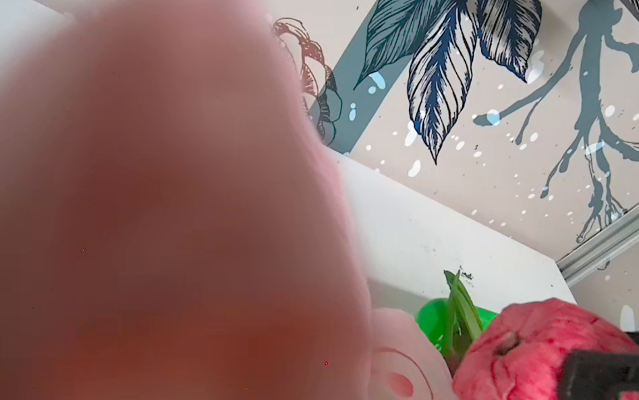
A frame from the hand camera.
What's the camera depth reading for the point at (604, 151)?
A. 76 centimetres B. 51 centimetres
=> A. 76 centimetres
camera to the point at (1, 19) longer than camera to the point at (463, 163)?
A. Yes B. No
=> B. No
How long would a straight line from the point at (405, 201) to the point at (631, 71) be?
A. 36 centimetres B. 23 centimetres
=> A. 36 centimetres
What's the distance to the point at (584, 101) from the camera position?
A. 69 centimetres B. 138 centimetres
=> A. 69 centimetres
What distance is the point at (631, 71) from the camera at?
A. 67 centimetres B. 122 centimetres
=> A. 67 centimetres
From the camera, how far is the point at (536, 76)?
A. 7 centimetres B. 31 centimetres C. 66 centimetres D. 14 centimetres
=> C. 66 centimetres
